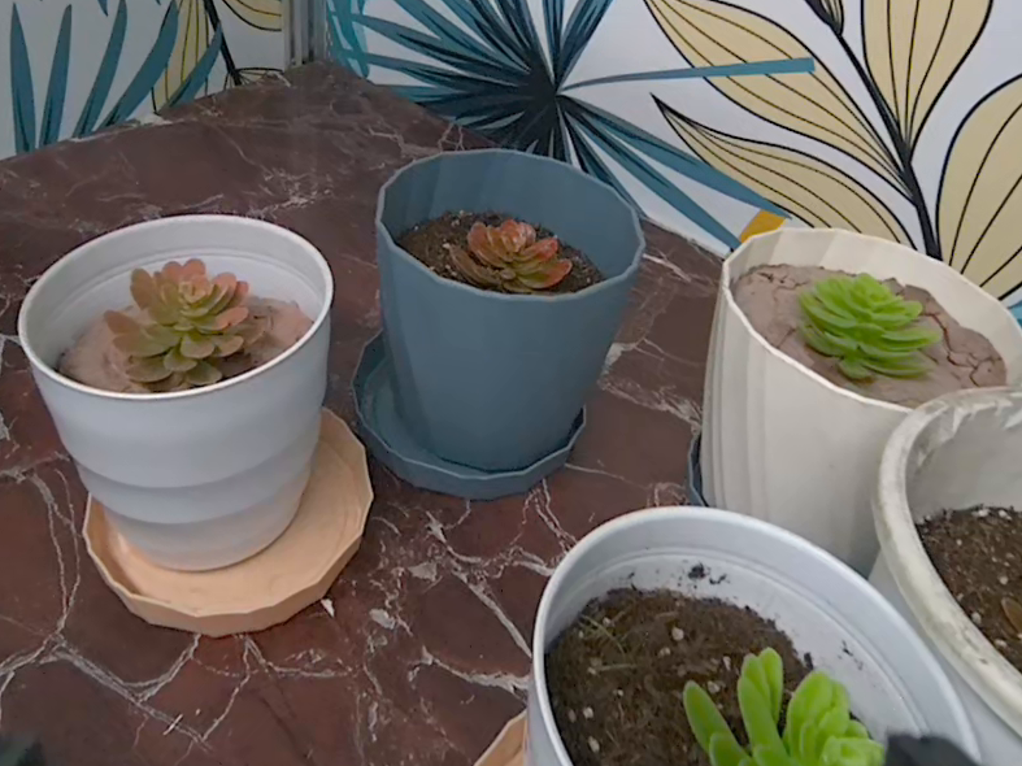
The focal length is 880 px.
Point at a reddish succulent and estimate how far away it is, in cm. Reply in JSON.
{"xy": [512, 259], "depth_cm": 44.8}
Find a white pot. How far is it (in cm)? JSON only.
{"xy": [200, 460], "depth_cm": 34.6}
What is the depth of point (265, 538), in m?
0.40
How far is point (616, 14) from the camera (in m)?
0.70
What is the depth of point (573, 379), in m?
0.44
